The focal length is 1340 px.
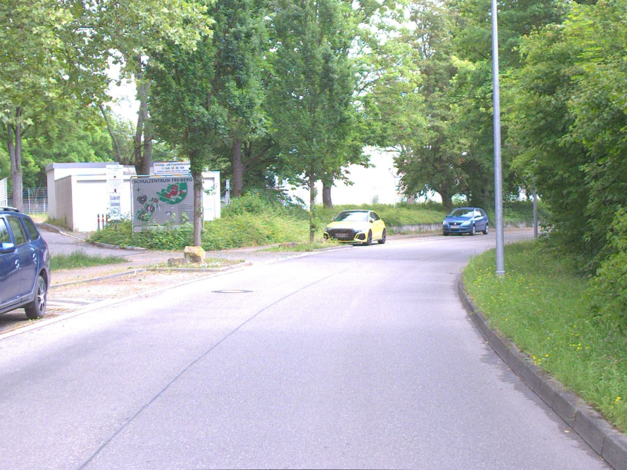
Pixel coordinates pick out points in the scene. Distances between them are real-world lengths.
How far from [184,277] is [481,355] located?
1567 centimetres

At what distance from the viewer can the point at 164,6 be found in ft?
87.0

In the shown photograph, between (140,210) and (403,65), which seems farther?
(403,65)

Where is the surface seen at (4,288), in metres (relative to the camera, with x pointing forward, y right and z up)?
(16.03, -3.69, -0.63)

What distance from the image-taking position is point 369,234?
173ft

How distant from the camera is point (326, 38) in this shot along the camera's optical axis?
48.4 meters

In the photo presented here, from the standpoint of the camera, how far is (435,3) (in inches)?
3084

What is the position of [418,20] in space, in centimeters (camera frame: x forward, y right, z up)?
(7268, 568, 1155)

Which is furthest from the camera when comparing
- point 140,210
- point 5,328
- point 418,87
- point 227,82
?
point 418,87

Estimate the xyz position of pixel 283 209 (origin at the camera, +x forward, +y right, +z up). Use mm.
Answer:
(58609, -1312, 1104)

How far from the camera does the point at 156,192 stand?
48198mm

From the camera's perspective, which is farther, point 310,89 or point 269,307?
point 310,89

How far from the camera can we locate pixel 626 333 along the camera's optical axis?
11248 millimetres

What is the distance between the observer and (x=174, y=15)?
2609cm

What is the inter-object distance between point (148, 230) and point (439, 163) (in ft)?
109

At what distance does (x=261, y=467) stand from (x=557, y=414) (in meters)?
3.31

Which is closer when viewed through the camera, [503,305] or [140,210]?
[503,305]

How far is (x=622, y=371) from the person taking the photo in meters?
10.2

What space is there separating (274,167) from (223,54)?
123 ft

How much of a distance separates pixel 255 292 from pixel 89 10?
8.67 metres

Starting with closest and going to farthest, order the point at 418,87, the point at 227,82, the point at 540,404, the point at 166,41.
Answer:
the point at 540,404, the point at 166,41, the point at 227,82, the point at 418,87

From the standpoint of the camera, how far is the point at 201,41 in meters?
31.2

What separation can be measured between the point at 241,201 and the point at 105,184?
6.73m
